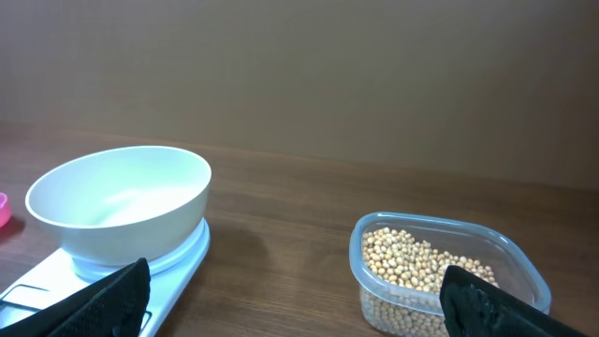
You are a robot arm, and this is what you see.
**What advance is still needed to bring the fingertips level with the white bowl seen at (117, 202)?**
243 mm

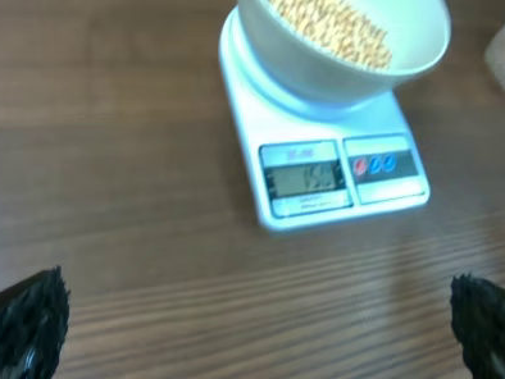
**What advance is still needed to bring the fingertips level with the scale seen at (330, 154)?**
216 mm

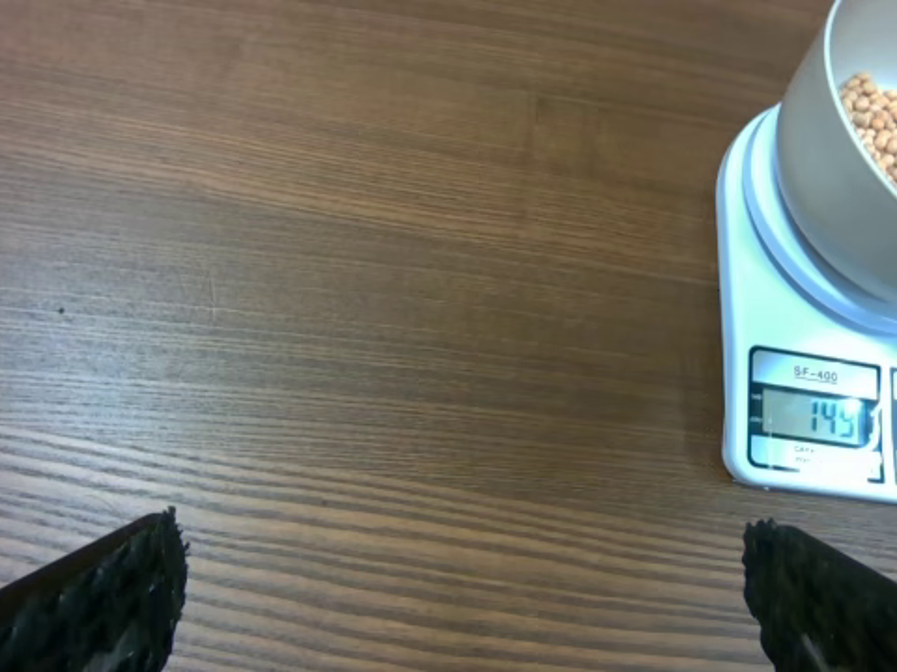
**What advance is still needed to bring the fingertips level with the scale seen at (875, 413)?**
165 mm

